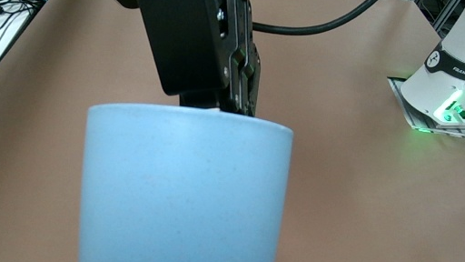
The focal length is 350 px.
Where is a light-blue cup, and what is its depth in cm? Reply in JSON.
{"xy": [183, 184], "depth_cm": 9.6}
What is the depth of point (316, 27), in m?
0.245
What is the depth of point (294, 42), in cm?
98.6
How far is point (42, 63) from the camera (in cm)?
76.1
